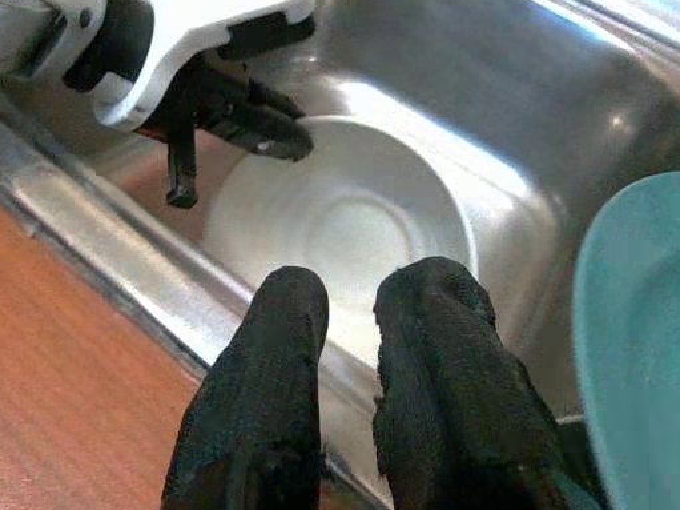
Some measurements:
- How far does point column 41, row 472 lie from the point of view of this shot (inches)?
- 5.0 inches
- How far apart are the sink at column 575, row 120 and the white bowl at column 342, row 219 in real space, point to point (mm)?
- 229 millimeters
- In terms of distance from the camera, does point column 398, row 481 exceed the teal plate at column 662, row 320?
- no
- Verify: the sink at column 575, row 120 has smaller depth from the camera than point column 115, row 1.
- no
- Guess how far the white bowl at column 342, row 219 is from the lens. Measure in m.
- 0.328 meters
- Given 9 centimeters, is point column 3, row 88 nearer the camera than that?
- no
